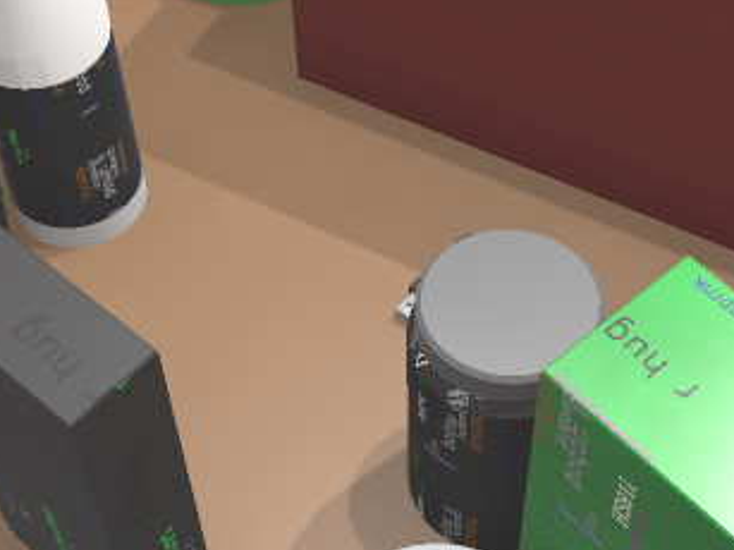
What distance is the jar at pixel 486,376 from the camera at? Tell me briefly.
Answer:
The jar at pixel 486,376 is at a depth of 52.7 cm.
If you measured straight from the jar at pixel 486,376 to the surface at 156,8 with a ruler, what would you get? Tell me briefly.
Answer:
The distance from the jar at pixel 486,376 to the surface at 156,8 is 37.2 cm.
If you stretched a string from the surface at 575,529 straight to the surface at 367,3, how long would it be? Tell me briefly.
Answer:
distance from the surface at 575,529 to the surface at 367,3 is roughly 32.0 cm
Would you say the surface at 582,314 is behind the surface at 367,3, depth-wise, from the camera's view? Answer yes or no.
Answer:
No.
